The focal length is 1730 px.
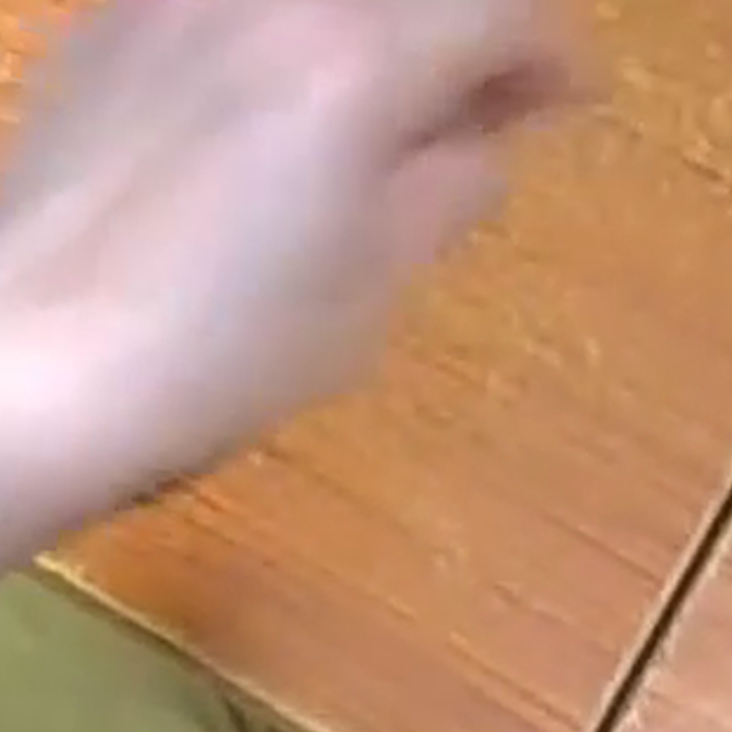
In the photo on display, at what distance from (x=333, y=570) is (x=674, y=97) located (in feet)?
0.461

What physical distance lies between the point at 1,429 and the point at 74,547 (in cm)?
10.7

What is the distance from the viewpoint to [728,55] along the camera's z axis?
415 millimetres

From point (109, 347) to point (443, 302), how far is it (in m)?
0.127

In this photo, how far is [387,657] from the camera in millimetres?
366

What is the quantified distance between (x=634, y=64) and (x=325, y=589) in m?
0.147

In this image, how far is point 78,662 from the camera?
0.472 meters

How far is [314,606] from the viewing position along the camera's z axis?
1.223ft

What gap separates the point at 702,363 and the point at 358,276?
11.0cm

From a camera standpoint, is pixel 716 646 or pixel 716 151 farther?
pixel 716 151

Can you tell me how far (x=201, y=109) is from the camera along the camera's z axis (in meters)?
0.283

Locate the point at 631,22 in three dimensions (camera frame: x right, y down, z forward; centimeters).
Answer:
(6.5, -8.4, 42.0)

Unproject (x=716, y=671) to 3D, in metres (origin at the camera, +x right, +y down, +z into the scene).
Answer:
(0.074, 0.064, 0.360)

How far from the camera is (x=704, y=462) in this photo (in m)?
0.378

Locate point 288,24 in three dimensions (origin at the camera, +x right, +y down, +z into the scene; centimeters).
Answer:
(-1.3, -5.6, 28.5)

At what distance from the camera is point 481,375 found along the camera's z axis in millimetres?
388

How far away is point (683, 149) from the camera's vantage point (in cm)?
40.7

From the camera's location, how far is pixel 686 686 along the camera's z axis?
1.179 feet

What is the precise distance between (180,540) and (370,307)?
0.292 feet
